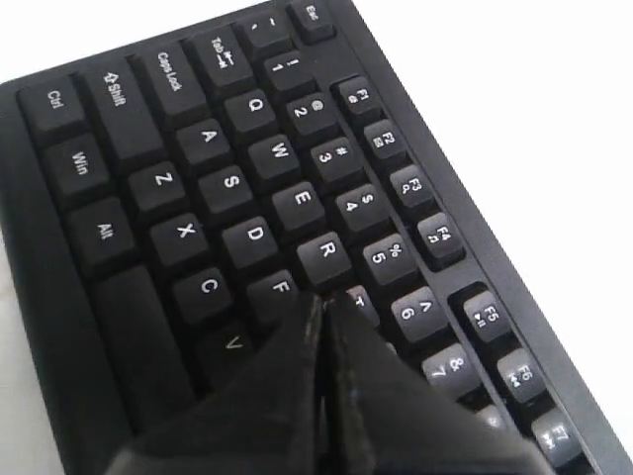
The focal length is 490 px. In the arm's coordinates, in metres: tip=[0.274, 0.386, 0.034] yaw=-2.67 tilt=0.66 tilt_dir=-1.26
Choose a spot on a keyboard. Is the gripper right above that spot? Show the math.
Keyboard: pixel (208, 170)
Going straight down, the gripper lands at: (307, 355)
Gap right in the picture ≈ -0.034 m
Gap up in the picture ≈ 0.059 m
Picture right, in the arm's axes = (cos(yaw), sin(yaw)) = (cos(-2.67), sin(-2.67)) = (-0.891, -0.454)
Picture up, in the arm's axes = (-sin(yaw), cos(yaw)) = (0.454, -0.891)
Move = gap right × picture right + gap up × picture up = -0.034 × (-0.891, -0.454) + 0.059 × (0.454, -0.891) = (0.057, -0.037) m
New position = tip + move = (0.274, 0.386) + (0.057, -0.037) = (0.331, 0.349) m
Distance to move = √(0.057² + (-0.037)²) = 0.068 m
Lined up (within 0.02 m)? 0.068 ≥ 0.02, so no
